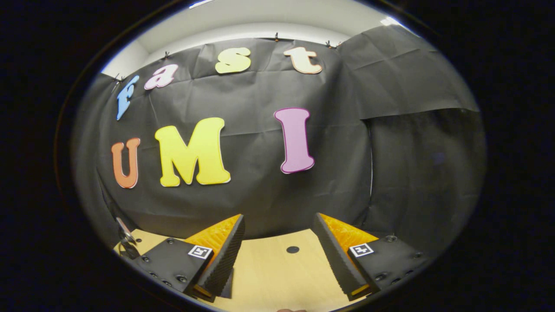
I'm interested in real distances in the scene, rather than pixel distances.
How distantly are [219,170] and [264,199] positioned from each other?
0.853ft

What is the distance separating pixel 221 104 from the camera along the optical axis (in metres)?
0.595

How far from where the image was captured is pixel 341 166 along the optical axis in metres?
0.735

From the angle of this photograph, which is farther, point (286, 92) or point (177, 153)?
point (286, 92)

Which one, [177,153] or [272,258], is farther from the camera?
[177,153]

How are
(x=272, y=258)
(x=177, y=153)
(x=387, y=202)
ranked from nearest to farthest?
(x=272, y=258) < (x=177, y=153) < (x=387, y=202)

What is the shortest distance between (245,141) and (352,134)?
620 millimetres

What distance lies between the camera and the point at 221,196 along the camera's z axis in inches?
22.77

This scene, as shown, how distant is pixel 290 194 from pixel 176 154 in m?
0.603

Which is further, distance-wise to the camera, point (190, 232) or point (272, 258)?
point (190, 232)

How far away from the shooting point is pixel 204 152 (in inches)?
22.06

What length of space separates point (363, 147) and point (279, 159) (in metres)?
0.541

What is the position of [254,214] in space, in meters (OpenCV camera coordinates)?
(-0.119, 0.309, 0.631)

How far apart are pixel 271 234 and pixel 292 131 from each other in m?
0.628

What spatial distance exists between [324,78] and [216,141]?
0.756 meters

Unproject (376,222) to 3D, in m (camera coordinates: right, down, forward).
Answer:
(0.705, 0.518, 0.709)

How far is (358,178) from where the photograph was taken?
750 millimetres

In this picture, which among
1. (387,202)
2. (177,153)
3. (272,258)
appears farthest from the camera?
(387,202)

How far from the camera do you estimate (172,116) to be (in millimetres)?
525

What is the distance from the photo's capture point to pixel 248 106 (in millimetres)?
626

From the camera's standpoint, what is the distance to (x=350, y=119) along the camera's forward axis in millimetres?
738

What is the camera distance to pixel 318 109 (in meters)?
0.686

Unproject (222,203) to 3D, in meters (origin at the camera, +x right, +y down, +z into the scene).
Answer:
(-0.261, 0.231, 0.579)
